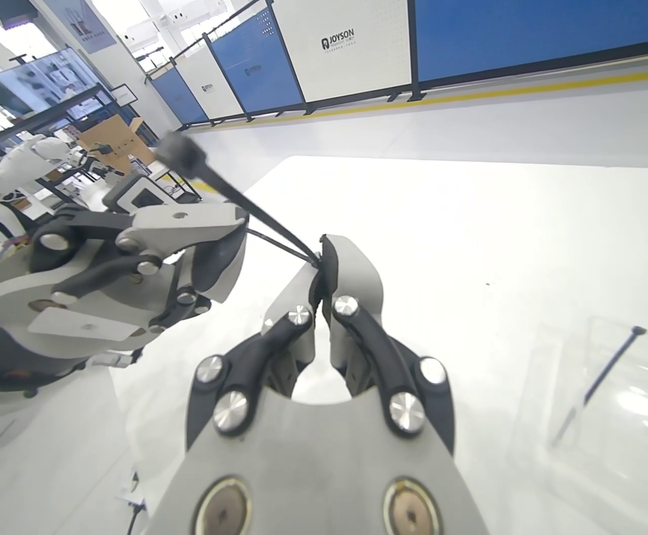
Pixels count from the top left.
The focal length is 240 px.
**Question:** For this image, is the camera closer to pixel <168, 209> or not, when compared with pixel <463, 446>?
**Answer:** yes

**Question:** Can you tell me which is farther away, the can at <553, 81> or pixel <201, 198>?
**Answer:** not in frame

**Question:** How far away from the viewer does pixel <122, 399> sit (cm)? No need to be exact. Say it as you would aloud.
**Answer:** thirty centimetres

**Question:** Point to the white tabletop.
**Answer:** <455, 228>

